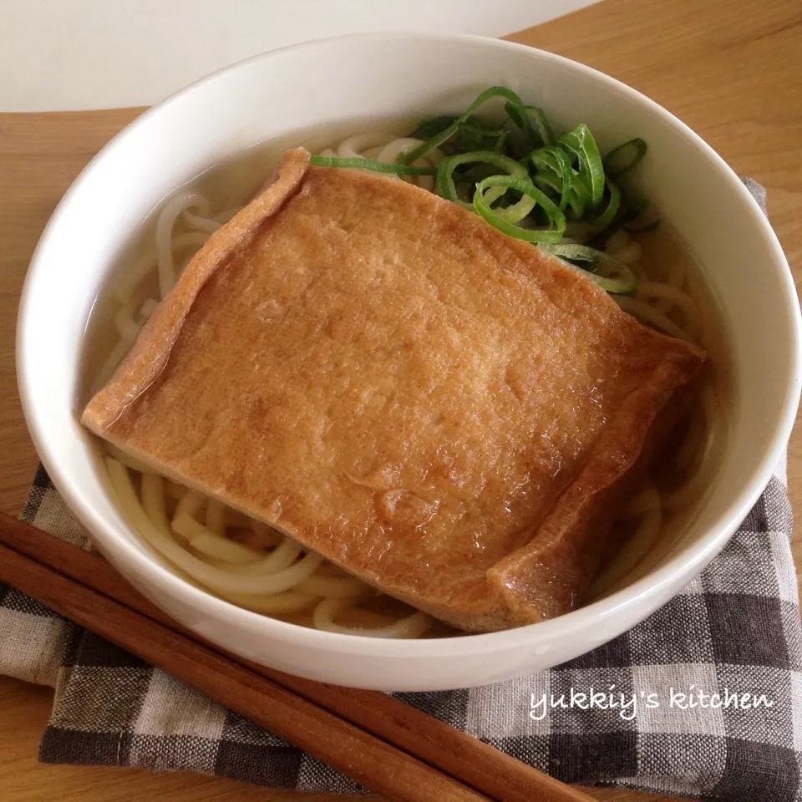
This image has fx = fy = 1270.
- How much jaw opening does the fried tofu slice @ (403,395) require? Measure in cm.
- 8 cm.
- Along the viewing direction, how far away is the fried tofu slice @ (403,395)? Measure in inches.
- 10 in.
